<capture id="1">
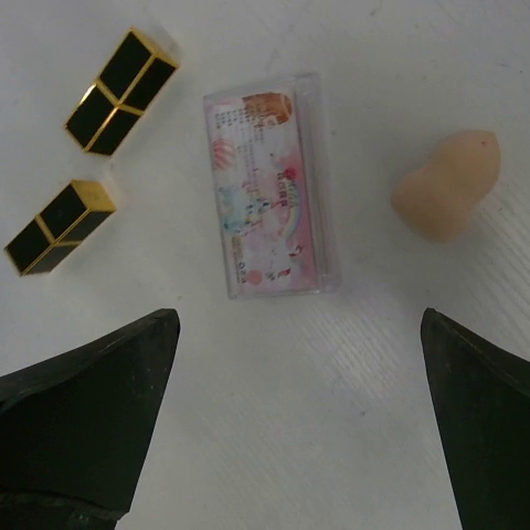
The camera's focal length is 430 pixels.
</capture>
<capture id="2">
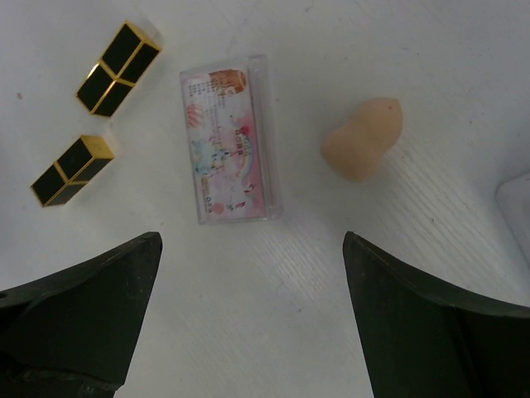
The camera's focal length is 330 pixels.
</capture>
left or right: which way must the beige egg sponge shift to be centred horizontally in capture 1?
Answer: left
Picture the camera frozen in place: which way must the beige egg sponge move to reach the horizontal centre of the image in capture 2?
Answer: left
